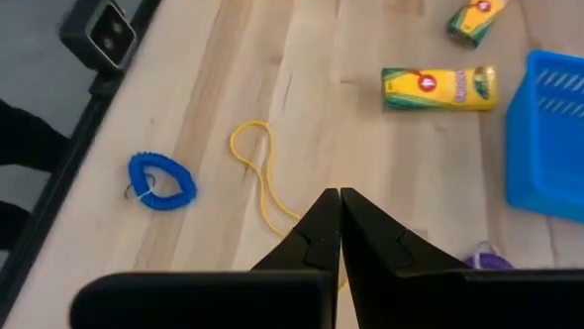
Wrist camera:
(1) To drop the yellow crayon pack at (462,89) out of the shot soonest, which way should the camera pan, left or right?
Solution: Left
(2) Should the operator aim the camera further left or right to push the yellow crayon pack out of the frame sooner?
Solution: Left
